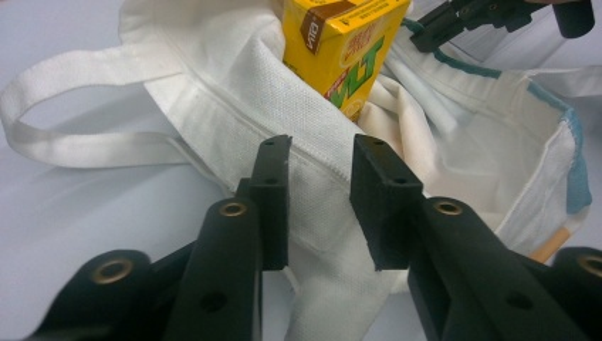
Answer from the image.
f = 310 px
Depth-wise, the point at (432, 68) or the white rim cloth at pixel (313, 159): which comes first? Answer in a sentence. From the camera's viewpoint, the closer of the point at (432, 68) and the white rim cloth at pixel (313, 159) is the white rim cloth at pixel (313, 159).
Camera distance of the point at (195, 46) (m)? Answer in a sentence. Along the camera's viewing axis, the point at (195, 46) is 0.203 m out.
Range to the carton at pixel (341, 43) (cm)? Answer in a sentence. The camera is separated from the carton at pixel (341, 43) by 15.5 cm.
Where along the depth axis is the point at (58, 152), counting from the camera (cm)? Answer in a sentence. From the lens, the point at (58, 152) is about 19.7 cm away.
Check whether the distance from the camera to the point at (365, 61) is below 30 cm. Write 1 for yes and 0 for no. 1
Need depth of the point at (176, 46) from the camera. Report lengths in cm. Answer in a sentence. The estimated depth of the point at (176, 46) from the camera is 20.4 cm.
